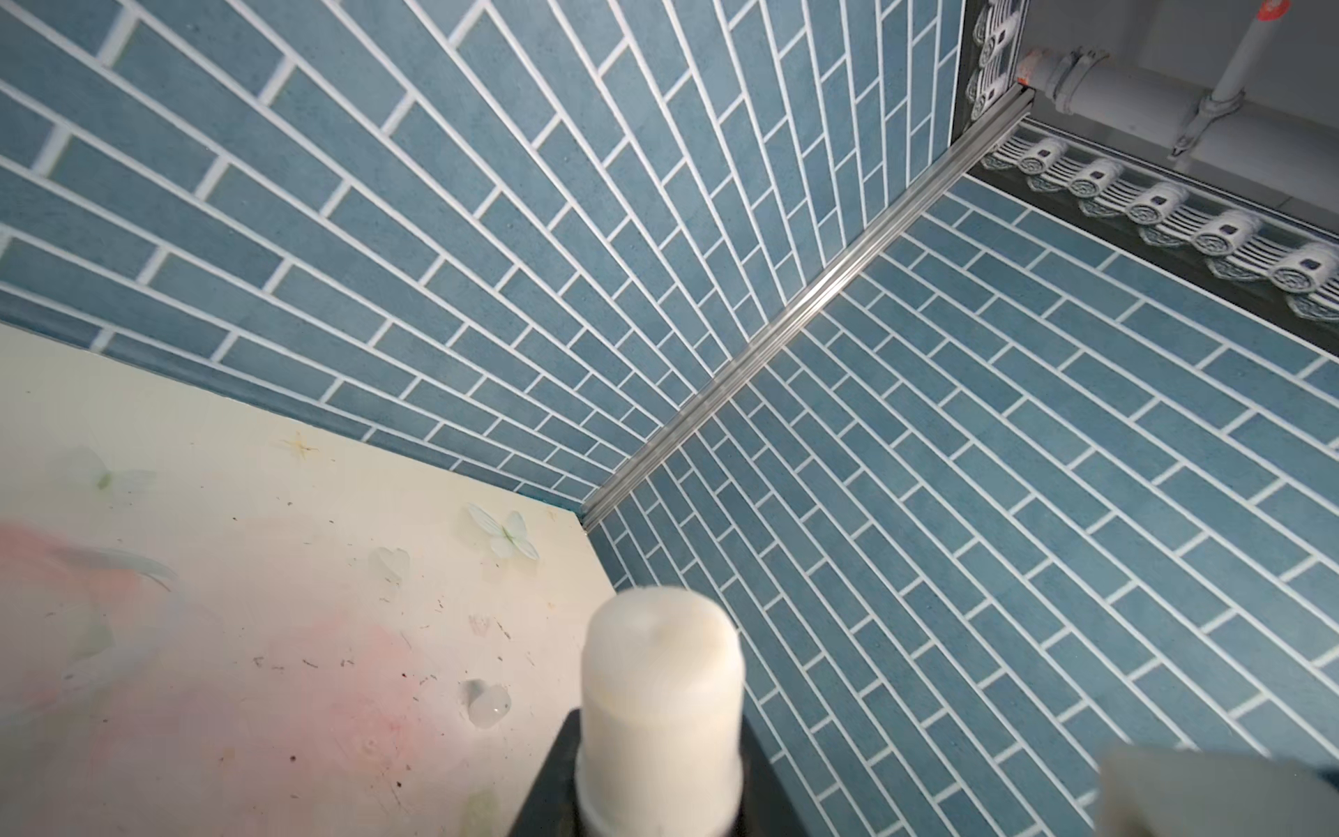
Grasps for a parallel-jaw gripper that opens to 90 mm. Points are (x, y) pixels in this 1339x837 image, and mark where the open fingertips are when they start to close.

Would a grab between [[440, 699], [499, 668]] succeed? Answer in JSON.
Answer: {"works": false, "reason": "misses"}

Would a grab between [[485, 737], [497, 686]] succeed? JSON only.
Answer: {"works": true}

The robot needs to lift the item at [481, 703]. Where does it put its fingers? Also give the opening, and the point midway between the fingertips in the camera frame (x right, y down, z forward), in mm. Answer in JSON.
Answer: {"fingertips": [[473, 685], [503, 734]], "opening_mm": 47, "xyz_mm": [-144, 206, 413]}

